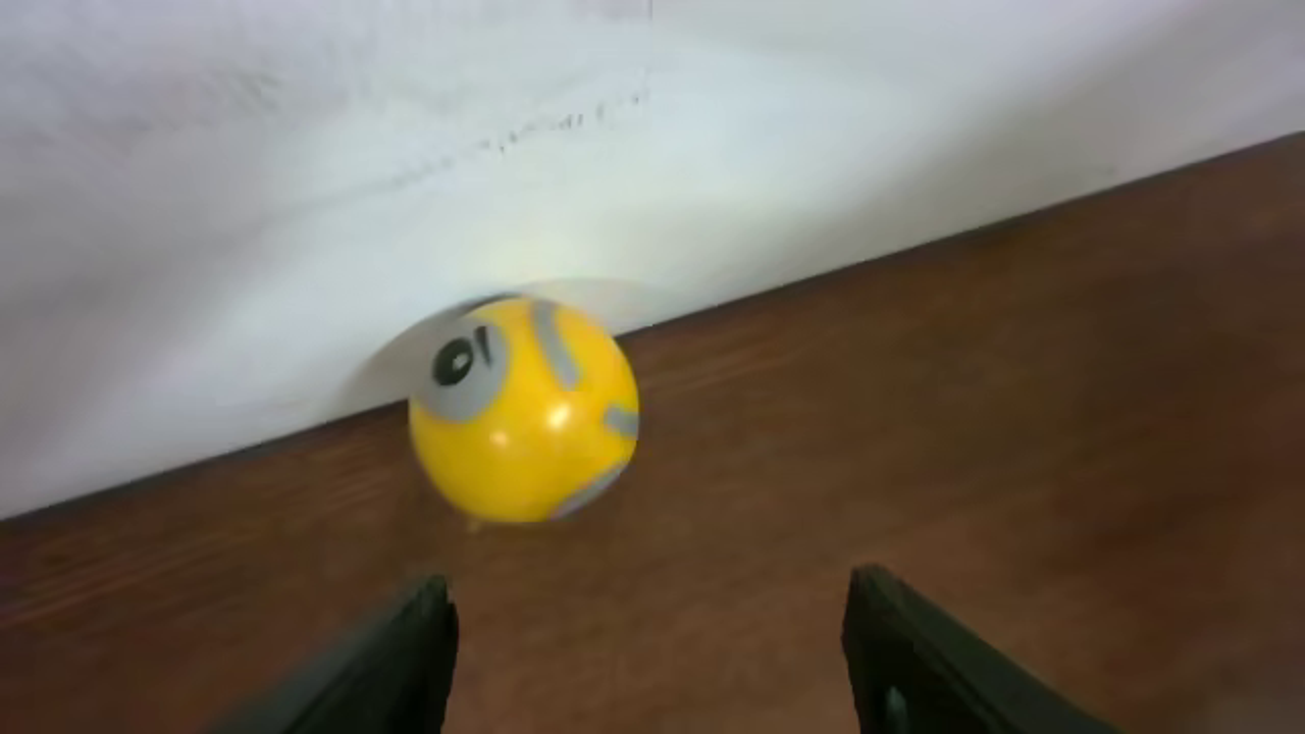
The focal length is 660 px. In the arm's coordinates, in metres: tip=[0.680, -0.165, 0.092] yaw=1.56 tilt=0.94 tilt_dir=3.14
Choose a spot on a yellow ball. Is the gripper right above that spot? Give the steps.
Yellow ball: at (523, 406)
Spot straight below the gripper: (651, 655)
Offset right in the image: about -0.029 m
Offset up in the image: about 0.048 m
Image right, in the arm's axes = (cos(yaw), sin(yaw)) = (cos(1.56), sin(1.56)) = (0.011, 1.000)
Image up, in the arm's axes = (-sin(yaw), cos(yaw)) = (-1.000, 0.011)
Move = offset right * image right + offset up * image up = -0.029 * (0.011, 1.000) + 0.048 * (-1.000, 0.011) = (-0.048, -0.028) m
Goal = tip + move = (0.680, -0.165) + (-0.048, -0.028) = (0.632, -0.193) m
Length of the move = sqrt((-0.048)^2 + (-0.028)^2) = 0.056 m
Lined up (within 0.02 m)? 0.056 >= 0.02, so no
